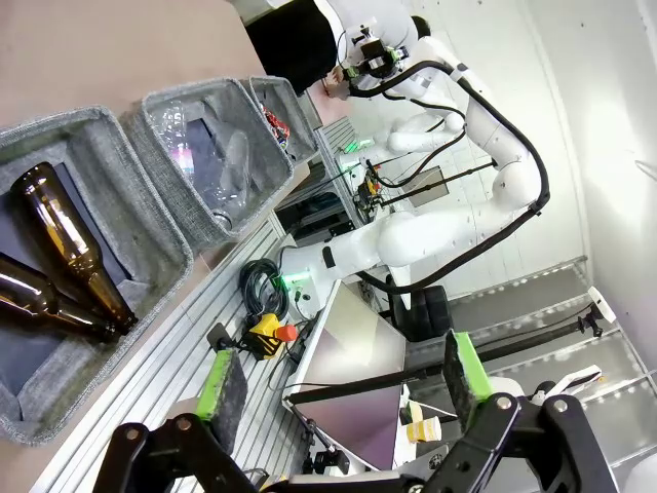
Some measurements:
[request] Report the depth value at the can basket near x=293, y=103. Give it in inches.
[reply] About 37 in from the camera.
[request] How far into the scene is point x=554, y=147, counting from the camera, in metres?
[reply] Looks like 2.98 m.
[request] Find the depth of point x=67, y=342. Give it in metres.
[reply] Close to 0.30 m.
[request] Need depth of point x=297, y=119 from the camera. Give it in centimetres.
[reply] About 95 cm from the camera.
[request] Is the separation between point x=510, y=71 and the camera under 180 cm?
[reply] no
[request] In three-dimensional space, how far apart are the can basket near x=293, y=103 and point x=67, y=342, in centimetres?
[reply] The distance is about 82 cm.
